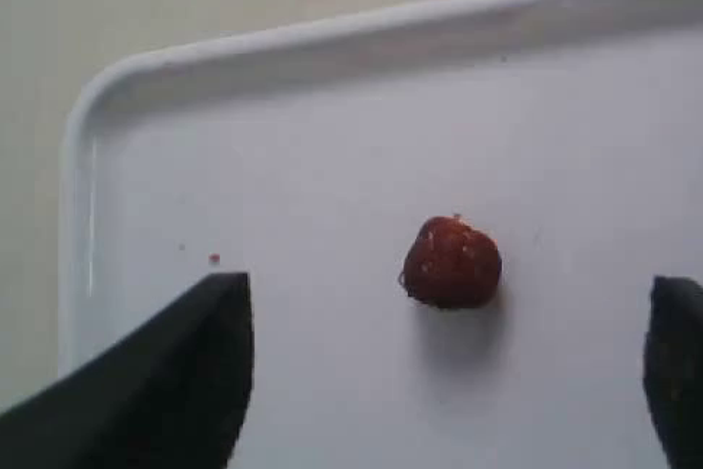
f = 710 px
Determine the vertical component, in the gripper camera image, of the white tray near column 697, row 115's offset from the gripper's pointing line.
0.9 cm up
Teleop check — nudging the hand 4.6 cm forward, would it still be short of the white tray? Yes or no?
yes
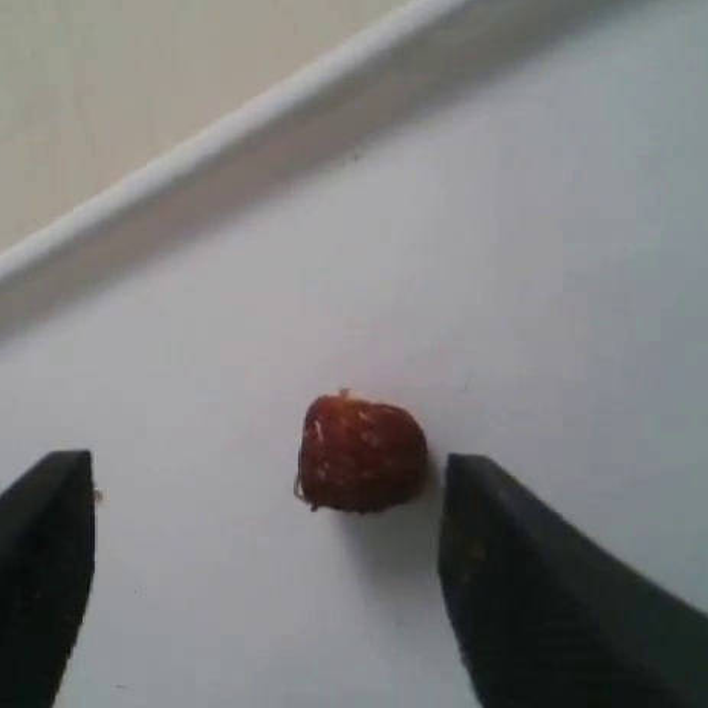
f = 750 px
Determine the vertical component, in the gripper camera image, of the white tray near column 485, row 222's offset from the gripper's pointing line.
3.5 cm up
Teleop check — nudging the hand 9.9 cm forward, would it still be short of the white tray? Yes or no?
no
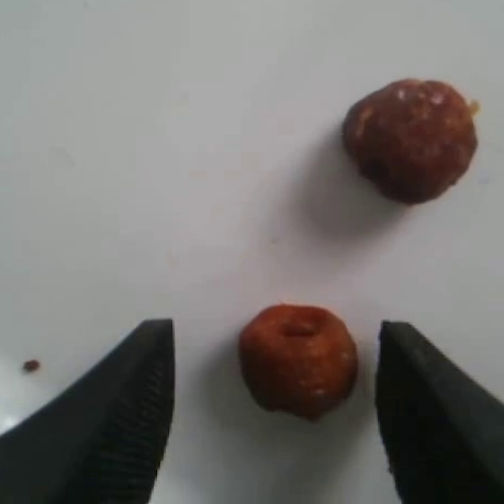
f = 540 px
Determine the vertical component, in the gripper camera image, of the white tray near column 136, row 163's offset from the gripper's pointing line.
3.8 cm up
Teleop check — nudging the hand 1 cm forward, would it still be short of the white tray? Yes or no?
yes
